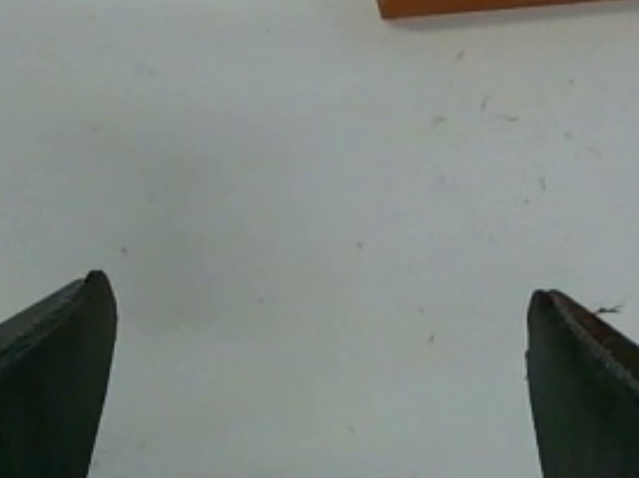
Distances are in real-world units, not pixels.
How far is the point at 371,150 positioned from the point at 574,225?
12.5 cm

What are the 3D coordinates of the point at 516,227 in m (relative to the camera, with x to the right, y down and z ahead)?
(0.100, -0.006, 0.462)

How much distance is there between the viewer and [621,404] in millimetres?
99

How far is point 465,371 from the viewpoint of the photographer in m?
0.437

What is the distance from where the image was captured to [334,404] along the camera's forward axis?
405mm

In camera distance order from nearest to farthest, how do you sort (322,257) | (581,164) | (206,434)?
(206,434) → (322,257) → (581,164)

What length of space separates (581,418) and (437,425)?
12.44 inches

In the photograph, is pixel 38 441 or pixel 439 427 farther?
pixel 439 427

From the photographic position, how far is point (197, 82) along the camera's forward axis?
39.7 centimetres

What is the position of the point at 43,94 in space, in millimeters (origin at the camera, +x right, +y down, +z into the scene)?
(-110, -58, 368)

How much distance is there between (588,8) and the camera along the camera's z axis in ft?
1.657

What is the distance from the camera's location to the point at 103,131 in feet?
1.233

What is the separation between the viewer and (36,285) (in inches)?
14.05

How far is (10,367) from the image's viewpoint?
10.8cm

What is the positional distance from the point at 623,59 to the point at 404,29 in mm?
146

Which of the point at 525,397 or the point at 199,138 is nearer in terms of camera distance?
the point at 199,138

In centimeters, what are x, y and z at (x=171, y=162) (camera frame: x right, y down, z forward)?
(-6.2, -3.3, 38.7)

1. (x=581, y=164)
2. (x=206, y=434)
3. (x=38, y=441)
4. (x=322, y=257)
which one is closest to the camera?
(x=38, y=441)

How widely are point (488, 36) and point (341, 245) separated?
0.145 metres

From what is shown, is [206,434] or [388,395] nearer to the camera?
[206,434]

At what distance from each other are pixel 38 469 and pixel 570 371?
7.1cm

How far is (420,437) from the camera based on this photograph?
1.384 feet

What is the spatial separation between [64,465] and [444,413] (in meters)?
0.319
